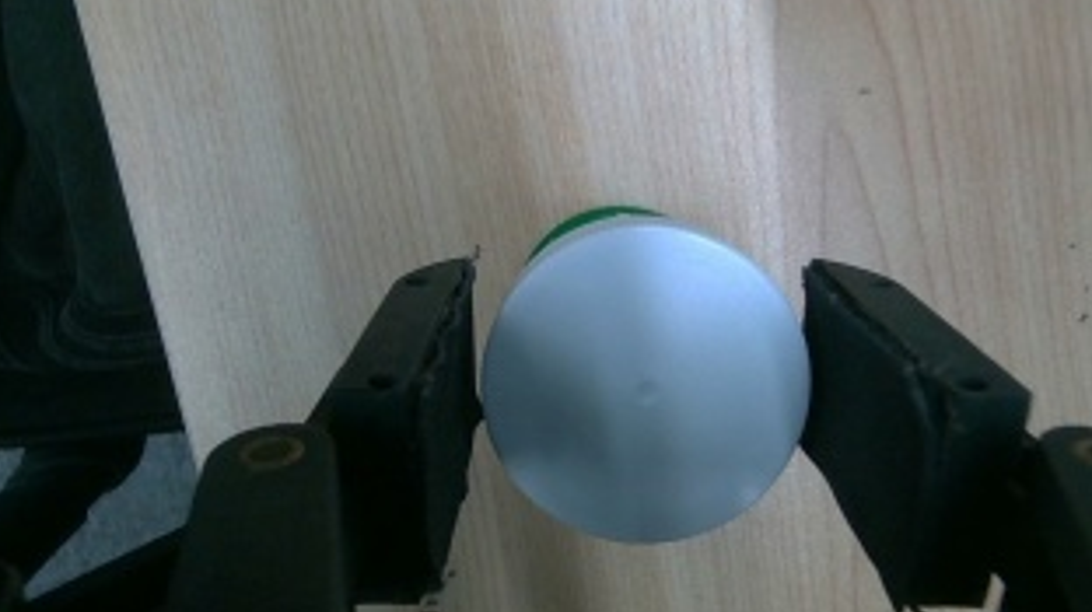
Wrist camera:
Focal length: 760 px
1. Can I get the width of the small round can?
37 mm.
